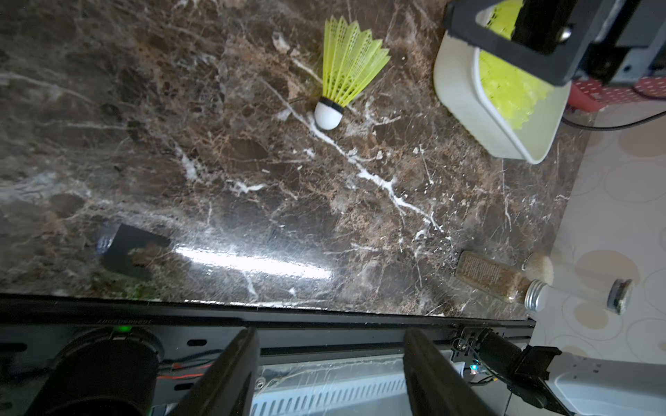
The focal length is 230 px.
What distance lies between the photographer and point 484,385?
553mm

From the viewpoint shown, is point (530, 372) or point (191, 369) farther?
point (530, 372)

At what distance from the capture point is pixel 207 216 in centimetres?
20.4

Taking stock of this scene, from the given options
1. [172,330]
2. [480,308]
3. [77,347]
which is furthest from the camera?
[480,308]

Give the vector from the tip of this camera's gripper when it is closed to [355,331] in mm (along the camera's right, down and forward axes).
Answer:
(35, 106, 220)

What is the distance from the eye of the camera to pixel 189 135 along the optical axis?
18.8cm

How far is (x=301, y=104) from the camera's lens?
0.23m

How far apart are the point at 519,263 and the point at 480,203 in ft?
0.82

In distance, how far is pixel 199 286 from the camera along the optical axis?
212mm

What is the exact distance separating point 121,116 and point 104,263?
0.10 meters

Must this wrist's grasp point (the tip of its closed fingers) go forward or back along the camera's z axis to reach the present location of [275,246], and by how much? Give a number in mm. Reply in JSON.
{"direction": "forward", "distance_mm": 146}

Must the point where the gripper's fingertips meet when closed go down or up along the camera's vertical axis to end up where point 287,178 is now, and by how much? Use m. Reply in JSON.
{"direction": "up", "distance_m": 0.078}

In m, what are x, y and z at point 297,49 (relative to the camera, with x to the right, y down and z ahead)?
(-0.029, -0.138, 0.216)

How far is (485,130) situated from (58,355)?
18.31 inches

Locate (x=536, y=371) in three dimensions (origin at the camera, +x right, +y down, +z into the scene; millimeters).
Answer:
(341, 252, 382)

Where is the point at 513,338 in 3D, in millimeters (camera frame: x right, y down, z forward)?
(476, 318, 602)

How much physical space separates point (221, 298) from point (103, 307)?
0.08 meters

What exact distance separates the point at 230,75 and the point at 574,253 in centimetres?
90.9

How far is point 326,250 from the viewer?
272mm

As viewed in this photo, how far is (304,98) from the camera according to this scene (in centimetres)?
22.7

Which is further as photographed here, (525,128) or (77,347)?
(525,128)

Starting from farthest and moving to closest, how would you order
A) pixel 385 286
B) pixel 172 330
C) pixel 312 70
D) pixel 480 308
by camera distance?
pixel 480 308 → pixel 385 286 → pixel 312 70 → pixel 172 330

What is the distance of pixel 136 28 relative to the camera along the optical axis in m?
0.16

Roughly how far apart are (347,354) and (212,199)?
25.5 cm

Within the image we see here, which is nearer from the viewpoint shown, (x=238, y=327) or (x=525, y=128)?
(x=238, y=327)

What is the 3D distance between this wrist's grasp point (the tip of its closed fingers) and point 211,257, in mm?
159

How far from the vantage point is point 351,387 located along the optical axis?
1.076 feet
